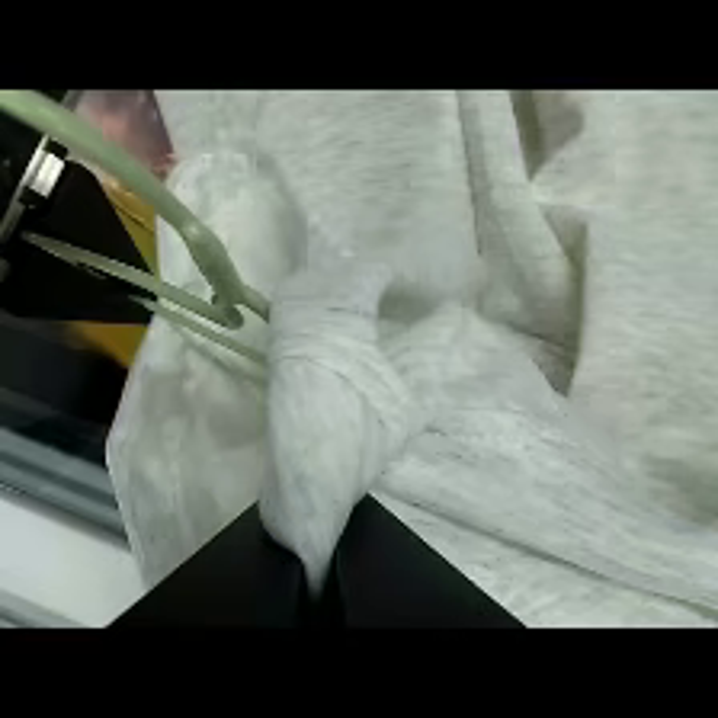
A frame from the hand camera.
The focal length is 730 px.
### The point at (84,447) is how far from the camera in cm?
About 50.7 cm

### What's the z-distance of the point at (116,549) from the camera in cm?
About 51.3 cm

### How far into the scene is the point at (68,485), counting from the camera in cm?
About 51.5 cm

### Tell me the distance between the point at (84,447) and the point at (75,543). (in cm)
About 7.0 cm

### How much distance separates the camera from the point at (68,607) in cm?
About 51.8 cm

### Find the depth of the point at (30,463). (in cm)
About 51.8 cm

